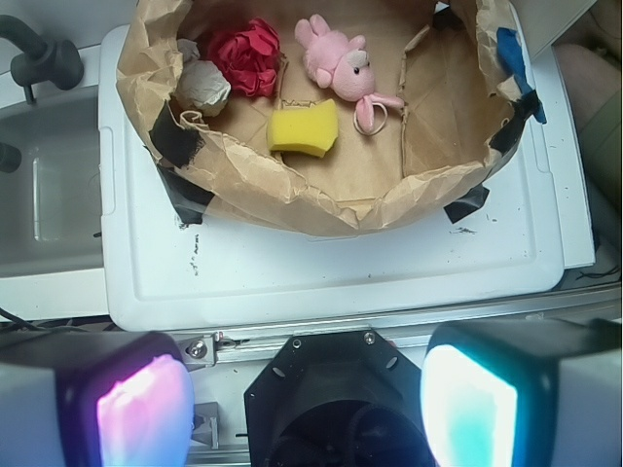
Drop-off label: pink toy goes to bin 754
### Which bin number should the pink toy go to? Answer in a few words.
Bin 754

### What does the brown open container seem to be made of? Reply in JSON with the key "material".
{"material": "paper"}

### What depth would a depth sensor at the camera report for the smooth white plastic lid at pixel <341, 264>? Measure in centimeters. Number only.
27.6

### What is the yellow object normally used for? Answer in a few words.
Cleaning or wiping surfaces

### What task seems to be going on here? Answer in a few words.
Picking up small items

